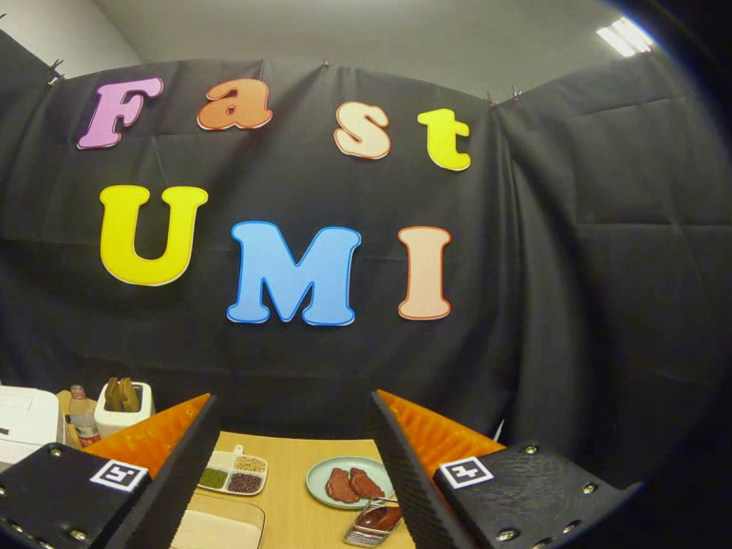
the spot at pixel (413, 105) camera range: 93.3 cm
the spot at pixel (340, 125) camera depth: 84.1 cm
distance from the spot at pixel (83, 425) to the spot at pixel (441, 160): 131.4 cm
